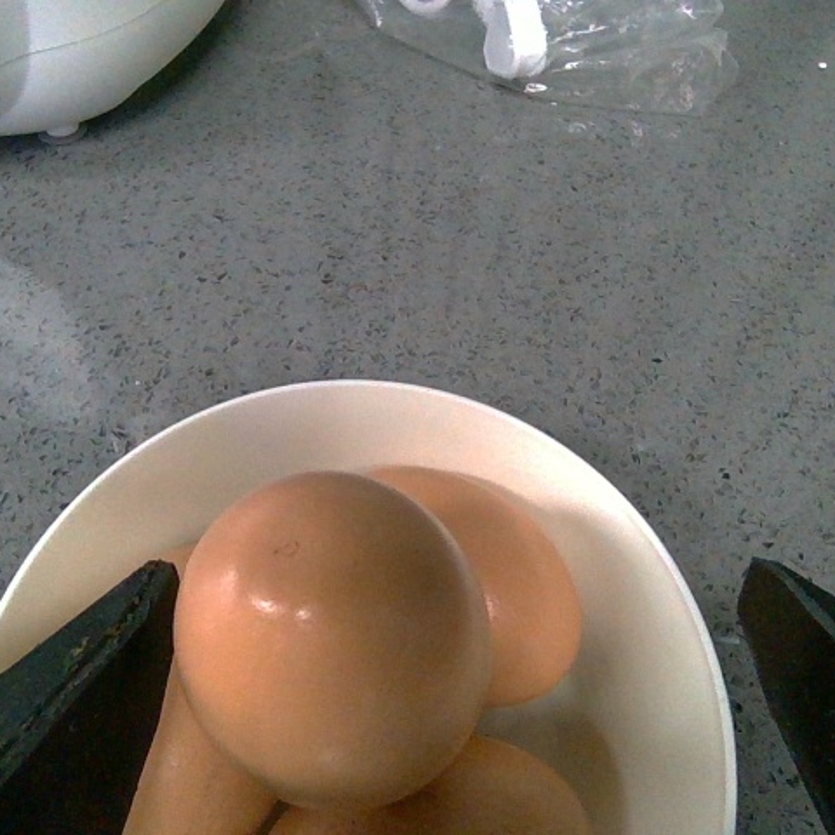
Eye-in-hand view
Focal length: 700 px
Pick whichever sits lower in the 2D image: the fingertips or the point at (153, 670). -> the point at (153, 670)
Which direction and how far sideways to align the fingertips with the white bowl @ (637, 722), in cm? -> right 3.3cm
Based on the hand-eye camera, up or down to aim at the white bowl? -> down
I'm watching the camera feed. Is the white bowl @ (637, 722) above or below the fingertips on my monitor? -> below
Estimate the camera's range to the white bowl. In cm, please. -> 11.3cm
